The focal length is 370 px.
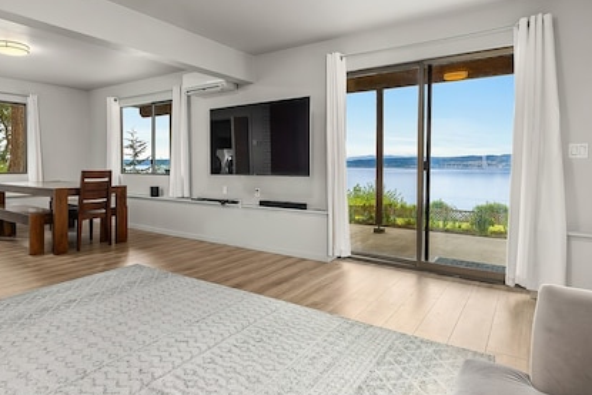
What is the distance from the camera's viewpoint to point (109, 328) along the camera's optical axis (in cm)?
244

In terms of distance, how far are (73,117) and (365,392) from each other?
741 centimetres

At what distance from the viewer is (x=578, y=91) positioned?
129 inches

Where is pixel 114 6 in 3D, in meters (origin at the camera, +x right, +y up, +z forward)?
(-1.73, 1.81, 3.20)

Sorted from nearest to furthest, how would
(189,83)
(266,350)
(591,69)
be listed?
(266,350)
(591,69)
(189,83)

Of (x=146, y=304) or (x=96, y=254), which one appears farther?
(x=96, y=254)

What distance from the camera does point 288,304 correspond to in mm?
3017

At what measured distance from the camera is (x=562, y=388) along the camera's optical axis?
1.26 metres

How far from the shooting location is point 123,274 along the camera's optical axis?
11.8 feet

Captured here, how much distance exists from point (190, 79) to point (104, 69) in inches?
56.7

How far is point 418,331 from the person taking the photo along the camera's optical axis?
8.69 feet

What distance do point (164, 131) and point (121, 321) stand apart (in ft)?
14.7

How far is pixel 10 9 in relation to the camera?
8.16 feet

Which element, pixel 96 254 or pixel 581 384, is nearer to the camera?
pixel 581 384

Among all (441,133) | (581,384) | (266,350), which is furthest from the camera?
(441,133)

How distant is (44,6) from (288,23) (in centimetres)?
229

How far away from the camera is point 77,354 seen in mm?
2098

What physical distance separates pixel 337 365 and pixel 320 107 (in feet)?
10.5

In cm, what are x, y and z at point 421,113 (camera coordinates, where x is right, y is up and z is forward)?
(132, 92, 401)

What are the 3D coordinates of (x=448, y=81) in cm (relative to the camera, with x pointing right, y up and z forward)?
(173, 135, 431)

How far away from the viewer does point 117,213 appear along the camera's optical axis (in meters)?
5.06

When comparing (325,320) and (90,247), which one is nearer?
(325,320)

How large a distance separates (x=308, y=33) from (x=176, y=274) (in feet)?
10.1
